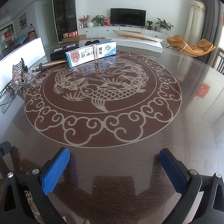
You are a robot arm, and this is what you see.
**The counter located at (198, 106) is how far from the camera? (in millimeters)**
158 millimeters

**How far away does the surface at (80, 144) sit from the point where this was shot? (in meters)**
0.120 meters

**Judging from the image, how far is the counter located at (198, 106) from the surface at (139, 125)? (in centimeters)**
13.9 centimeters

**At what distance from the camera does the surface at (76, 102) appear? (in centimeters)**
16.3 centimeters

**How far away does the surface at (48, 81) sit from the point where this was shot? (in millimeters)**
211 millimeters

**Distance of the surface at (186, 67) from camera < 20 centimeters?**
No

